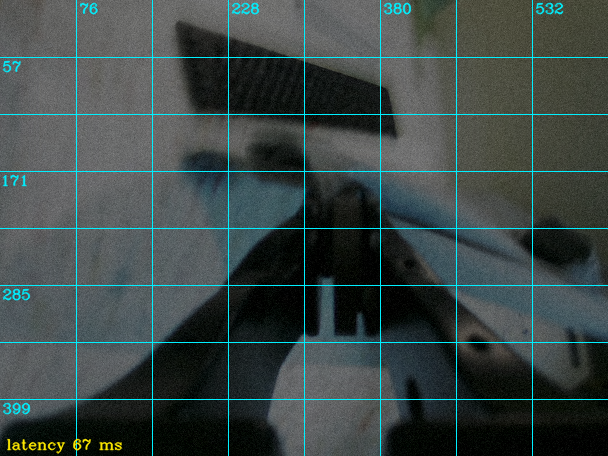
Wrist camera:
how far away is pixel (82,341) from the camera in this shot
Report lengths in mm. 320
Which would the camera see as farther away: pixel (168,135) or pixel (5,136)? pixel (168,135)
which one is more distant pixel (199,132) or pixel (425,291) pixel (199,132)
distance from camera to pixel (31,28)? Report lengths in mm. 333
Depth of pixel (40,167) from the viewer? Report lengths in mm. 324
